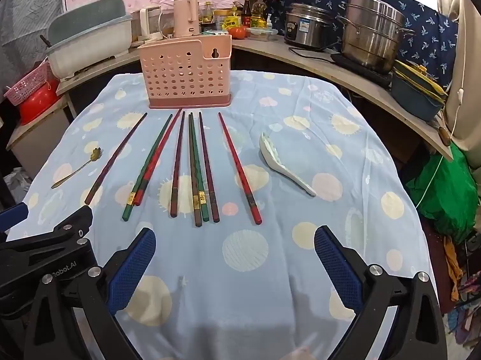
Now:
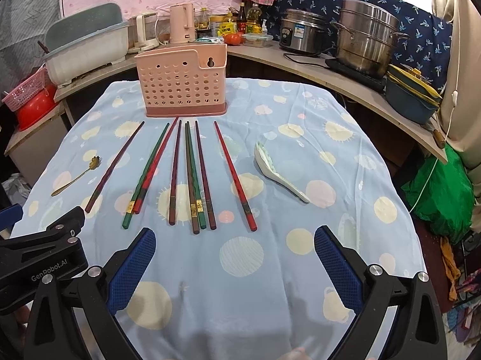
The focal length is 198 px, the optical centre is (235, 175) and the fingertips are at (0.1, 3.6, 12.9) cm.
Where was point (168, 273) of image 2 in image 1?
[168, 267]
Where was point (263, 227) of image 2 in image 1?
[268, 220]
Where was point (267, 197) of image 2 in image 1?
[272, 189]
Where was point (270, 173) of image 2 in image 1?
[275, 165]
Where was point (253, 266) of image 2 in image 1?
[257, 261]
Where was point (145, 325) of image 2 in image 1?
[144, 322]
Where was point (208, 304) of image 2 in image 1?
[209, 299]
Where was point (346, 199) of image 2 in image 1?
[353, 192]
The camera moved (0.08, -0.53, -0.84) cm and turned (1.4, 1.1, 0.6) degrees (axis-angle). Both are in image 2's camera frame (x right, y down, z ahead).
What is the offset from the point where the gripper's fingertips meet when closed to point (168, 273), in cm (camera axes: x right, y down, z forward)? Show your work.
Match in image 1: (168, 267)
Lens distortion: too large to triangulate
Estimated depth ≈ 18.2 cm
Right of the camera ≈ -7.1 cm
Down from the camera ≈ 10.4 cm
From the fingertips = (right, down, depth) - fingertips = (-7.1, 10.4, 18.2) - (0.1, 3.6, 12.9) = (-7.2, 6.8, 5.3) cm
Between the fingers? no
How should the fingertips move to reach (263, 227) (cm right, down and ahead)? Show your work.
Match in image 1: (268, 220)
Lens distortion: small
Corrected for the turn = (268, 220) rotated by (-1.4, -1.1, -0.6) degrees = (265, 225)
Parallax in x = 265 - 263 = 2 px, too small to triangulate
Estimated depth ≈ 22.9 cm
Right of the camera ≈ 3.3 cm
Down from the camera ≈ 6.3 cm
From the fingertips = (right, down, depth) - fingertips = (3.3, 6.3, 22.9) - (0.1, 3.6, 12.9) = (3.2, 2.7, 10.0) cm
Between the fingers? no
